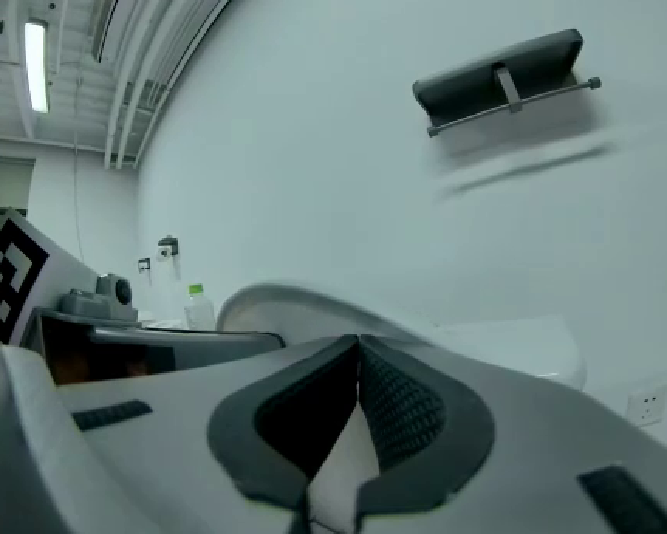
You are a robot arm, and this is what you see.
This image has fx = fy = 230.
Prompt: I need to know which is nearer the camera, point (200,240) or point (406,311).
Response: point (406,311)

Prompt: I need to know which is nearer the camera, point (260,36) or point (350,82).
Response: point (350,82)

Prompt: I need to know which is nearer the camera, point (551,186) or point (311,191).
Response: point (551,186)

